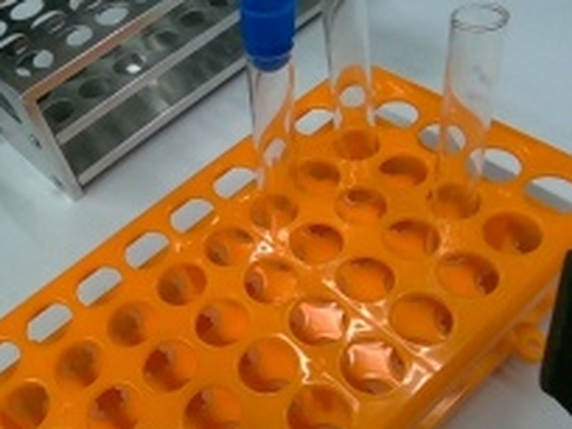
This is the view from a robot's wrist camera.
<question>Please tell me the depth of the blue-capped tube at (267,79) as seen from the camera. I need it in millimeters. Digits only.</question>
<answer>185</answer>
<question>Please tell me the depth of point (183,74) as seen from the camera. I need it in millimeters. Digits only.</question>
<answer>336</answer>
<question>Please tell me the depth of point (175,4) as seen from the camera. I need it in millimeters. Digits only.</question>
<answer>299</answer>
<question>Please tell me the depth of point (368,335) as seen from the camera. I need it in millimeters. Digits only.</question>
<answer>195</answer>
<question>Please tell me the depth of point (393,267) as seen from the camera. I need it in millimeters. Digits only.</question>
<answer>209</answer>
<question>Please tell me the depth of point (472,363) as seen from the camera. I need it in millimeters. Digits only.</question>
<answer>192</answer>
